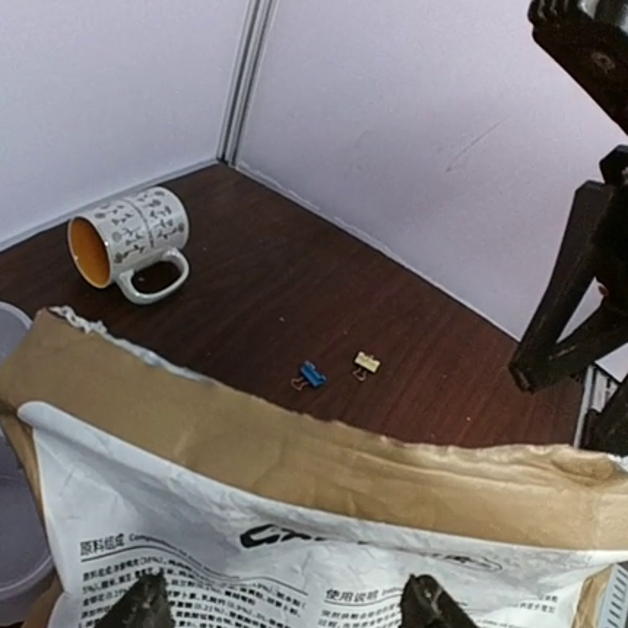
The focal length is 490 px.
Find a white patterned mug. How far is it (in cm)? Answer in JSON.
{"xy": [124, 235], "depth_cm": 49.1}
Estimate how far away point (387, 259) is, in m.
0.724
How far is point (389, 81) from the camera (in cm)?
64.5
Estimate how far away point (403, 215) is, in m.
0.738
